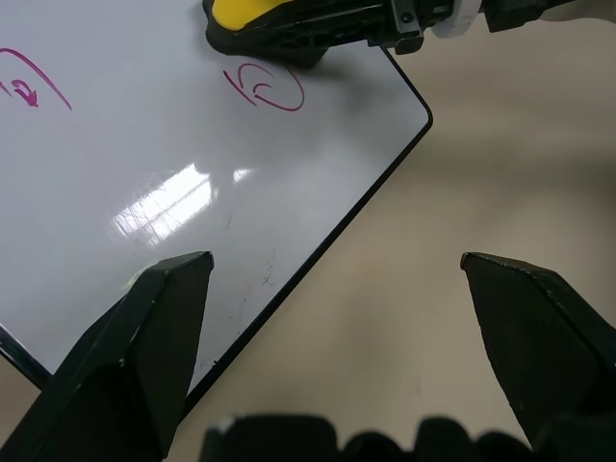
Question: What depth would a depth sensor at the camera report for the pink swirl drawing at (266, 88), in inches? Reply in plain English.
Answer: From the viewpoint of this photo, the pink swirl drawing at (266, 88) is 8.1 in away.

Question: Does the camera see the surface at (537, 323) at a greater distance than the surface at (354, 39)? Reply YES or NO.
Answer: NO.

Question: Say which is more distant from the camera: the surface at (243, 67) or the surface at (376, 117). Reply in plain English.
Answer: Depth comparison of the surface at (243, 67) and the surface at (376, 117): the farther is the surface at (376, 117).

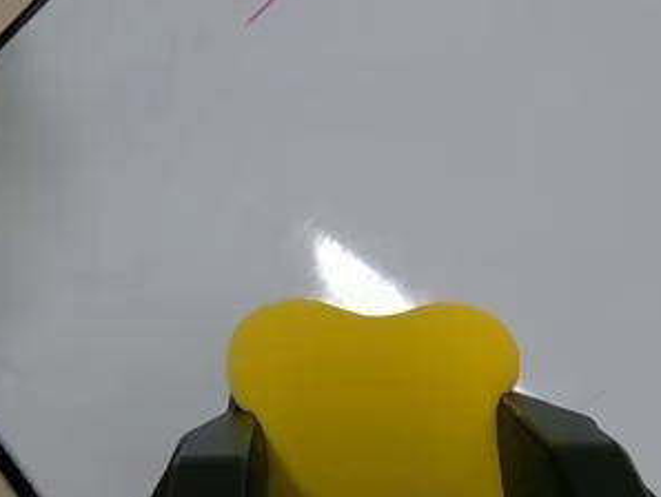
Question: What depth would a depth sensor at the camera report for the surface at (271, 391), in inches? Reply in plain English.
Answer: From the viewpoint of this photo, the surface at (271, 391) is 3.8 in away.

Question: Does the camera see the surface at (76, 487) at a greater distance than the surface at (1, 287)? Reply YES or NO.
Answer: NO.

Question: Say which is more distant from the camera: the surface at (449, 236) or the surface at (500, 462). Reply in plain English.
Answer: Depth comparison of the surface at (449, 236) and the surface at (500, 462): the farther is the surface at (449, 236).

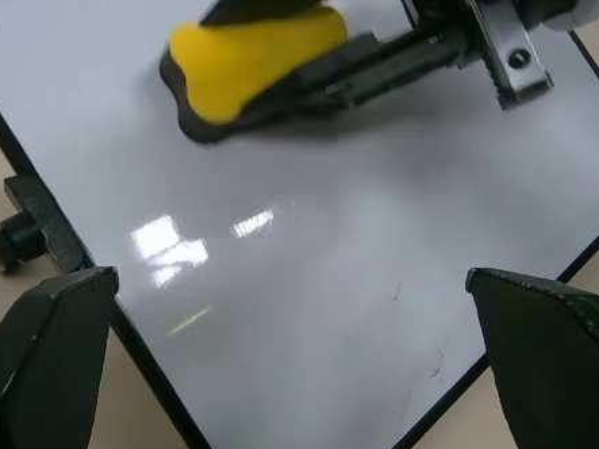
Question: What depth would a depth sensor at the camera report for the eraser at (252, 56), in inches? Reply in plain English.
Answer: From the viewpoint of this photo, the eraser at (252, 56) is 6.6 in away.

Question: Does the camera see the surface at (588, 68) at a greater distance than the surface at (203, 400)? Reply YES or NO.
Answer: YES.

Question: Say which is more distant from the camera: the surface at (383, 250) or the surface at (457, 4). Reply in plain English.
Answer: Depth comparison of the surface at (383, 250) and the surface at (457, 4): the farther is the surface at (383, 250).

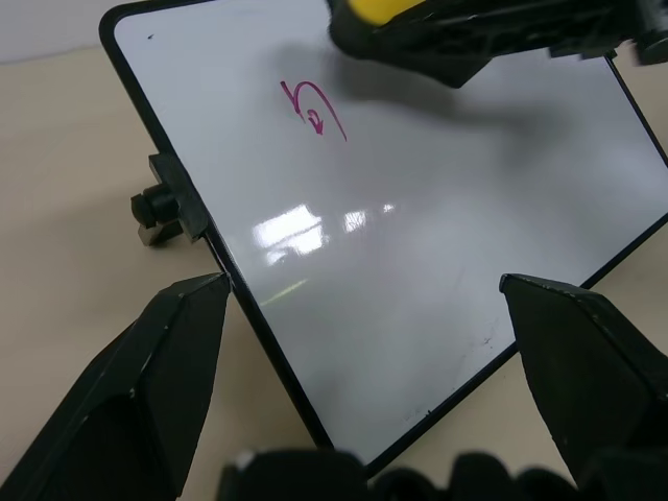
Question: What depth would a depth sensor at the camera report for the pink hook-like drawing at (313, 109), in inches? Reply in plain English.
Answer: From the viewpoint of this photo, the pink hook-like drawing at (313, 109) is 7.0 in away.

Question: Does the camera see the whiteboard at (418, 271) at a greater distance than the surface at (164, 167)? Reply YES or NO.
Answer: YES.

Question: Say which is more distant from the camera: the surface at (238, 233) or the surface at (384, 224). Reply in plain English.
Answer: Depth comparison of the surface at (238, 233) and the surface at (384, 224): the farther is the surface at (384, 224).

